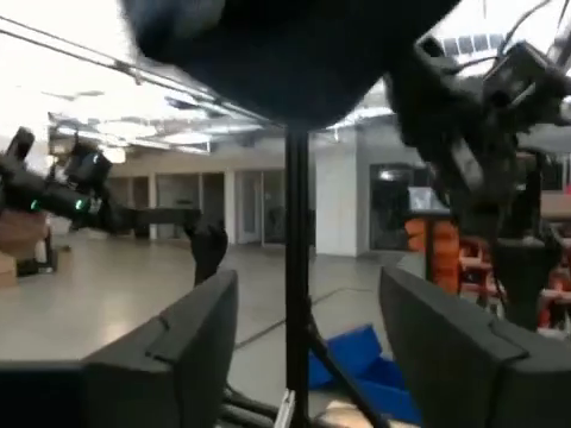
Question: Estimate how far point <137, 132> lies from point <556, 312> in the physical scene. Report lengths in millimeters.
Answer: Somewhere around 5225 mm.

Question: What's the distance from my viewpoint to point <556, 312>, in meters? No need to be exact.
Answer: About 1.97 m.

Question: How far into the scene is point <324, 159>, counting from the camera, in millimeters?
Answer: 6034 mm.

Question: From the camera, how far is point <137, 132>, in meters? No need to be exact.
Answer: 5.45 m or so.

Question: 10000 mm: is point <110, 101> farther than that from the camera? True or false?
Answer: False

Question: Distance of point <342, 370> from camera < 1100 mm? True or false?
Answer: True

